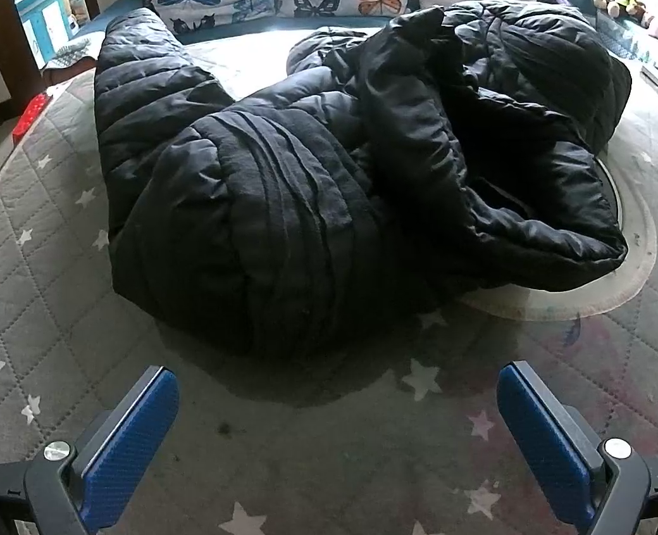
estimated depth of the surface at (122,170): 10.0 in.
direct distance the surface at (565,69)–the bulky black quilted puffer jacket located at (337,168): 9.2 in.
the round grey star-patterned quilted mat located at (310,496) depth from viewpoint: 8.0 in.
